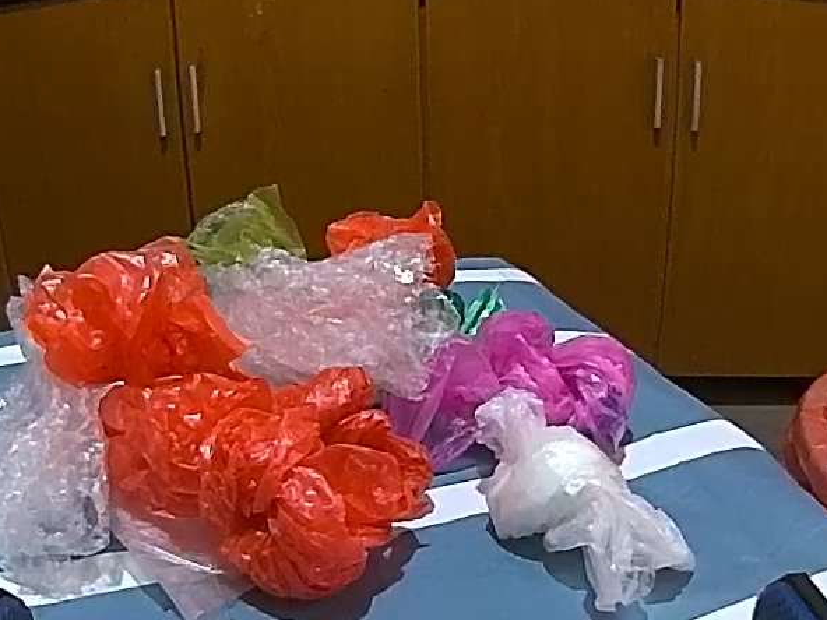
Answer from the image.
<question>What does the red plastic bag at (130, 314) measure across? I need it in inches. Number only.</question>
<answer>2.4</answer>
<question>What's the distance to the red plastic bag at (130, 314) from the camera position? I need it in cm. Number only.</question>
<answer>37.1</answer>
